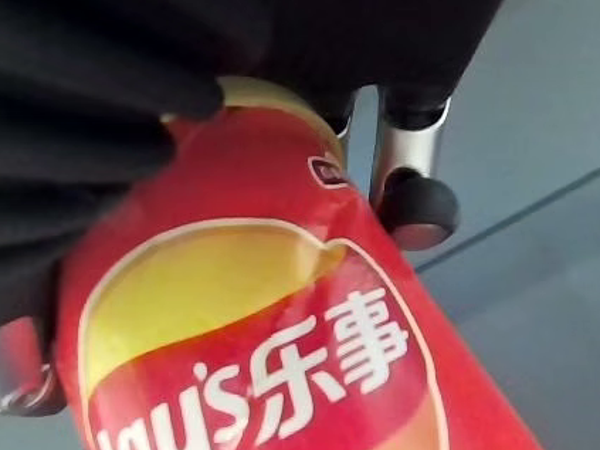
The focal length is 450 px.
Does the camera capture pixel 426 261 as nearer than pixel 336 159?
No

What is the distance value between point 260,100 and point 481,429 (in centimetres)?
7.0

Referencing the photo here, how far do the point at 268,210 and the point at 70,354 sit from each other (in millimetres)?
45

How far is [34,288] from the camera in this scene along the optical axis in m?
0.07

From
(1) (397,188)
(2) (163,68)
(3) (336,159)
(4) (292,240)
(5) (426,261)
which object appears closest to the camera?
(2) (163,68)

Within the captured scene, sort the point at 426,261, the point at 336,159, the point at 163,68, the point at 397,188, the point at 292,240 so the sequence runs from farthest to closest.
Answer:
the point at 426,261 > the point at 397,188 > the point at 336,159 > the point at 292,240 > the point at 163,68

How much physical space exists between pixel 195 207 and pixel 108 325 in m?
0.03

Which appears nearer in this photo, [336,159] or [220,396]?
[220,396]

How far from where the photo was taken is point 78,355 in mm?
75

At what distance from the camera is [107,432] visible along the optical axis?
69 millimetres

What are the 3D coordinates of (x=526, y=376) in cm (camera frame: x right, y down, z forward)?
(12.2, 8.2, 23.6)

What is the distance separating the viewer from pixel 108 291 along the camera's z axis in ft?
0.24

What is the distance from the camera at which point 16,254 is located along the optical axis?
0.204 feet

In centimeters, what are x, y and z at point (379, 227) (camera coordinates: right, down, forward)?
(1.5, 0.1, 8.4)

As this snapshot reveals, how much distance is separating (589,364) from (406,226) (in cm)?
17.6

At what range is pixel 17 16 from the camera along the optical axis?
1.63 inches

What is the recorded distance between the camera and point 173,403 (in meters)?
0.07

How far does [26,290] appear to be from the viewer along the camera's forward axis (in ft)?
0.23

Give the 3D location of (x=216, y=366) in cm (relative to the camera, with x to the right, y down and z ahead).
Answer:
(-1.3, 2.2, 6.6)

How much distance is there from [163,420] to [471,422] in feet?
0.15

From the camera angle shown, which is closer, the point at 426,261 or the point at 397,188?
the point at 397,188

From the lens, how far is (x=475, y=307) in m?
0.25
